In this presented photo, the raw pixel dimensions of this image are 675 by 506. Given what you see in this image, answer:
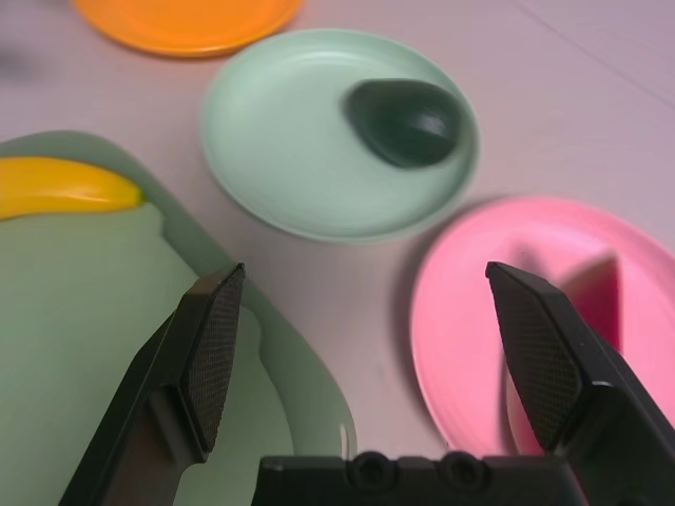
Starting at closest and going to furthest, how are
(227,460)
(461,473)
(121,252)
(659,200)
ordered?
(461,473) < (227,460) < (121,252) < (659,200)

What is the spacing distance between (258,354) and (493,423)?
0.136 meters

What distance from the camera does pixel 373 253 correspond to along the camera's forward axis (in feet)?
0.900

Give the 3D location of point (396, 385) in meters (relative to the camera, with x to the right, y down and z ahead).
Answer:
(0.037, 0.076, 0.237)

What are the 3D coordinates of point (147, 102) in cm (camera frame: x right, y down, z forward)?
(-14.1, -11.5, 31.6)

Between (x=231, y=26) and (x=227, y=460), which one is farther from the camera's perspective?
(x=231, y=26)

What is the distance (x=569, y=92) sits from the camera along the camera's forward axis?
0.361m

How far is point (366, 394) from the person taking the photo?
9.19 inches

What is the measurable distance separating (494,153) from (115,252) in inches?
10.99

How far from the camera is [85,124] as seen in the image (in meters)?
0.301

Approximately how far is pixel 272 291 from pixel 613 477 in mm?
202

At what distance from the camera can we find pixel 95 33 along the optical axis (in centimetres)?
34.5

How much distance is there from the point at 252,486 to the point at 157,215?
17.3 centimetres

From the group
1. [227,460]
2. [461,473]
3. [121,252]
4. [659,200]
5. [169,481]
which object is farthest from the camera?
[659,200]

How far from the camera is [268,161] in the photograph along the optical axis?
11.61 inches

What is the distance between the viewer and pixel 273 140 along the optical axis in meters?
0.304

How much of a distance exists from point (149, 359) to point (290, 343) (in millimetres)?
161

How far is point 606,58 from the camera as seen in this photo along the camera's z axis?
1.262ft

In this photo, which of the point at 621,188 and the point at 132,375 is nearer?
the point at 132,375

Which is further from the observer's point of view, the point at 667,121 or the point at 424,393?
the point at 667,121

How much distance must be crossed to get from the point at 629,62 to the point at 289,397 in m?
0.426

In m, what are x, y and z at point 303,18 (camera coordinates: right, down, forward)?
(-0.026, -0.213, 0.376)

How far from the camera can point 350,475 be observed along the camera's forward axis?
61 millimetres
